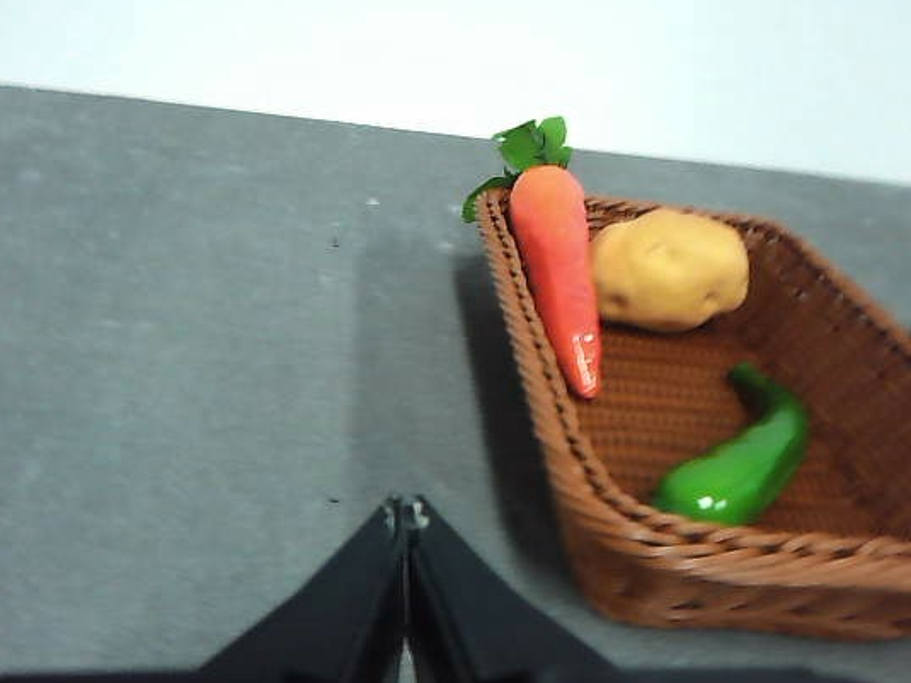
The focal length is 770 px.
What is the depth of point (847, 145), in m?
0.788
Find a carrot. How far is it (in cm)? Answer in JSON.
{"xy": [559, 273], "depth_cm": 38.9}
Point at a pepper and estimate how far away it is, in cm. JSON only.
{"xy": [743, 460], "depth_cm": 29.6}
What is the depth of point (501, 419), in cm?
36.7
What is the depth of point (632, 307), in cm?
41.6
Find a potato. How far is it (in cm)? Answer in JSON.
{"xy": [670, 269], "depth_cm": 40.3}
